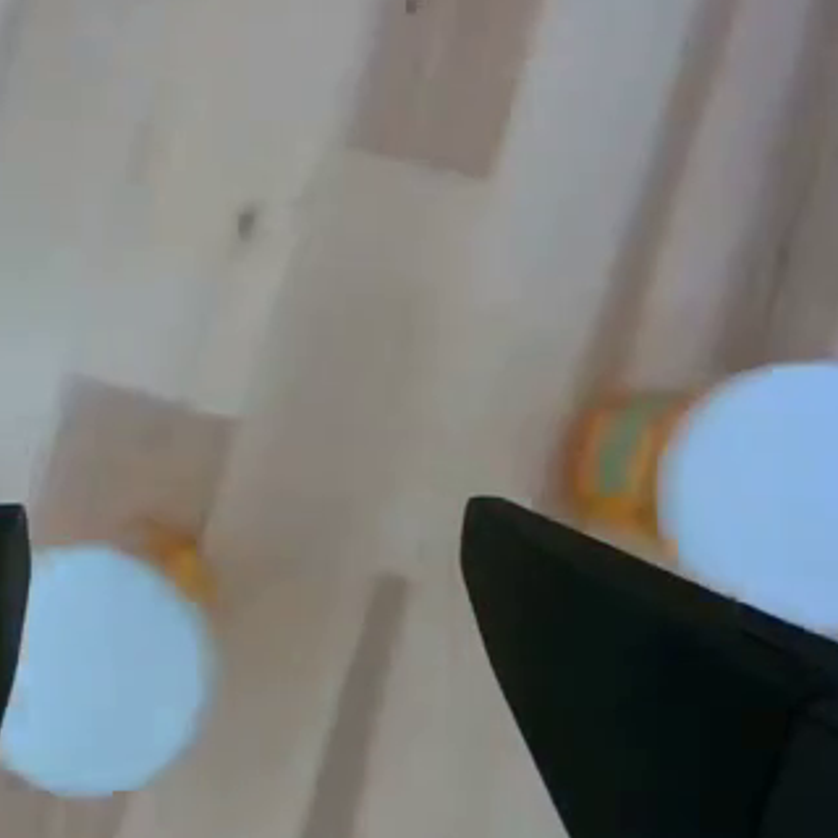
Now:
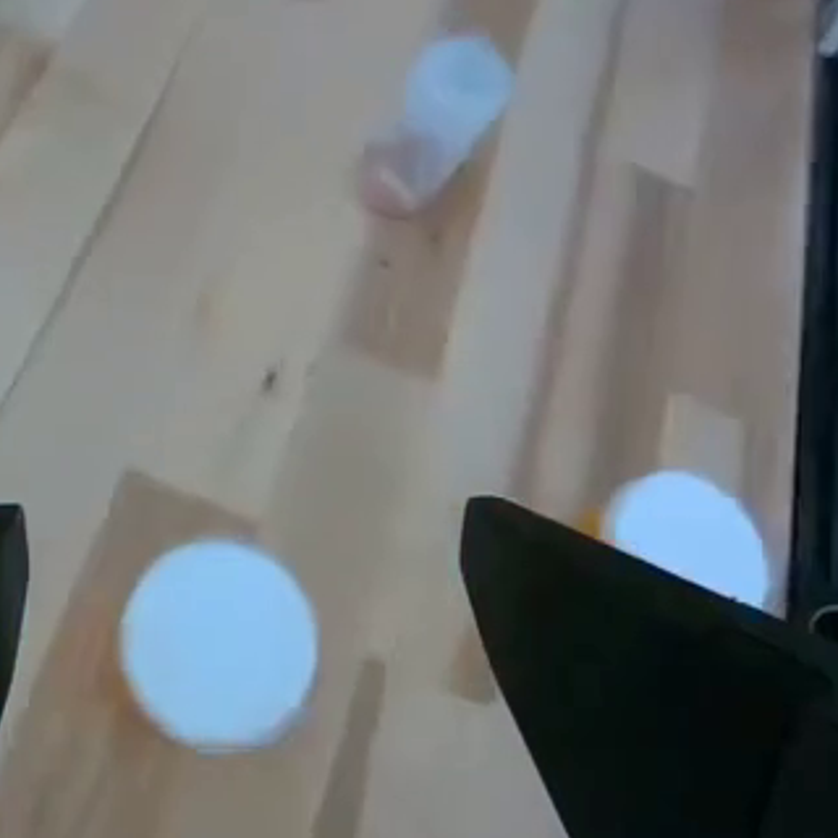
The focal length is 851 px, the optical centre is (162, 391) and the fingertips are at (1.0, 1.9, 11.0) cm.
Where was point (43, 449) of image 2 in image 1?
out of view
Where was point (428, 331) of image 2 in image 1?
[483, 101]
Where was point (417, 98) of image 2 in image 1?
out of view
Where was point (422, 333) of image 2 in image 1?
[475, 106]
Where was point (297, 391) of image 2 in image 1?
[285, 232]
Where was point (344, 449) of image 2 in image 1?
[353, 304]
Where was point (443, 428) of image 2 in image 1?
[505, 237]
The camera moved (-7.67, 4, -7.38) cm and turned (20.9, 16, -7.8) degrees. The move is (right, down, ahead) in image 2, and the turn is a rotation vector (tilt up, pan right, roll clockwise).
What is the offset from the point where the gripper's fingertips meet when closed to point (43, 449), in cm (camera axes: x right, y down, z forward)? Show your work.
In image 1: out of view, so can't triangulate
Depth: about 26.7 cm
Right of the camera = (x - centre x) * depth / focal length = (43 - 162) * 26.7 / 851 = -3.7 cm
Down from the camera = (y - centre y) * depth / focal length = (449 - 391) * 26.7 / 851 = 1.8 cm
Offset = (right, down, depth) - fingertips = (-3.7, 1.8, 26.7) - (1.0, 1.9, 11.0) = (-4.7, -0.1, 15.7) cm
Is that point where the fingertips would close? no
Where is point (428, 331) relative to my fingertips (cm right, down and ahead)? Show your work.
In image 1: (483, 101)
Lens distortion: small
Corrected for the turn = (483, 101) rotated by (-20.9, -16, 7.8) degrees = (234, 456)
Parallax in x = 234 - 428 = -194 px
Pixels from centre = 234 - 162 = 72 px
Depth = (focal length * move right - pixels from centre * move ahead) / parallax = (851 * (-7.67) - 72 * (-7.38)) / (-194) = (-6527.17 - (-531.36)) / (-194) = -5995.81 / (-194) = 30.9 cm
Right of the camera = (x - centre x) * depth / focal length = (428 - 162) * 30.9 / 851 = 9.7 cm
Down from the camera = (y - centre y) * depth / focal length = (331 - 391) * 30.9 / 851 = -2.2 cm
Offset = (right, down, depth) - fingertips = (9.7, -2.2, 30.9) - (1.0, 1.9, 11.0) = (8.7, -4.1, 19.9) cm
Is that point where the fingertips would close? no
